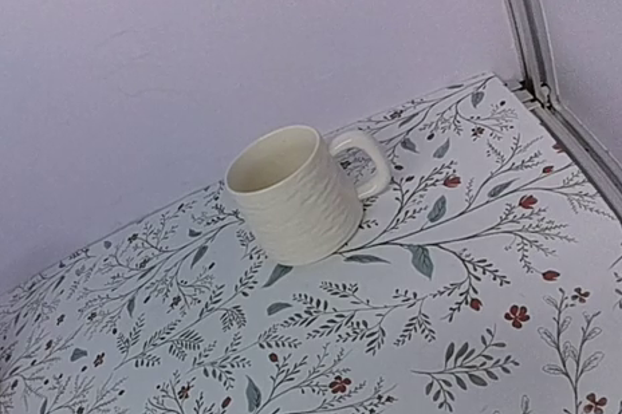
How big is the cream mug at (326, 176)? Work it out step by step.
Physical span ~ 12.4 cm
Edges: (249, 225), (377, 144)
Apparent span = sqrt((377 - 249)**2 + (225 - 144)**2) = 151 px
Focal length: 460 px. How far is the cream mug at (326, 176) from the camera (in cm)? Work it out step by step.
Depth = focal length * physical span / apparent span = 460 * 12.4 / 151 = 37.8 cm
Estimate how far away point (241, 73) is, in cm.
46.8
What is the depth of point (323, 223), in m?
0.363
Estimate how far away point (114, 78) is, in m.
0.467
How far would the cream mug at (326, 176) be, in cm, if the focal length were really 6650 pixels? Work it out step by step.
Depth = focal length * physical span / apparent span = 6650 * 12.4 / 151 = 546.1 cm
